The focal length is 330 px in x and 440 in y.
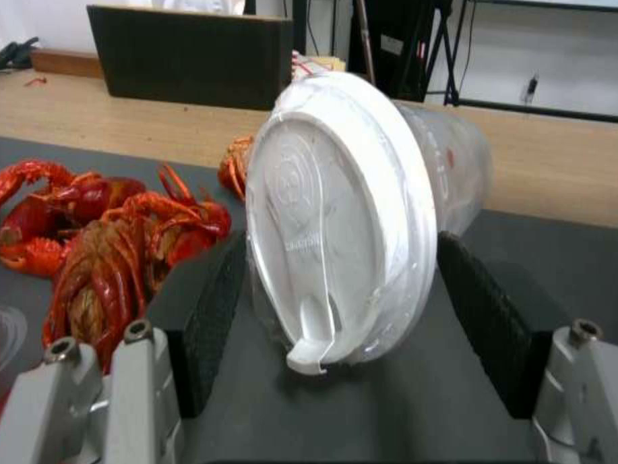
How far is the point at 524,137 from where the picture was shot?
371 mm

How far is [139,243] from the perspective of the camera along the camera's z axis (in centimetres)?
15.7

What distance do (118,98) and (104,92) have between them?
0.031m

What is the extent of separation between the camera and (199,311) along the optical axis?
0.097 meters

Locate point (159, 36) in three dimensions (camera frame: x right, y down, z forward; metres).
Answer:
(-0.174, -0.171, 0.382)

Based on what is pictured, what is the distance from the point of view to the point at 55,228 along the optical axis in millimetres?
190

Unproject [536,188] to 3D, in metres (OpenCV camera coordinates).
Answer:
(0.199, -0.029, 0.280)

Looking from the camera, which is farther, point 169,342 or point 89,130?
point 89,130

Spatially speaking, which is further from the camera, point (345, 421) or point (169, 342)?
point (345, 421)

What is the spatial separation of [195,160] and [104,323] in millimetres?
186

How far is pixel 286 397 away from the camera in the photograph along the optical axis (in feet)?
0.455

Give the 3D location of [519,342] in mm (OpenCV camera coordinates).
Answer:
(59, 23, 90)

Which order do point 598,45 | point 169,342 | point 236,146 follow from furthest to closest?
point 598,45, point 236,146, point 169,342

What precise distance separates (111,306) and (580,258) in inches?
10.48

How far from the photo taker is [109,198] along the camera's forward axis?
0.196 m

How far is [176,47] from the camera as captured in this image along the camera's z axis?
1.264 feet

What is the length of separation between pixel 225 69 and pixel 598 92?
2.696m

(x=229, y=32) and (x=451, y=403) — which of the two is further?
(x=229, y=32)

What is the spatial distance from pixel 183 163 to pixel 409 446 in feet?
0.832

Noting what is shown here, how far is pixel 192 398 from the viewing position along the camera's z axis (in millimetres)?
92

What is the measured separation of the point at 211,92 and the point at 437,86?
6.710 ft

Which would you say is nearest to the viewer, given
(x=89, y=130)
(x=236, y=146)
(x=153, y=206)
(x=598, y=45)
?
(x=153, y=206)

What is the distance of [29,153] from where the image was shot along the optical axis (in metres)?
0.297
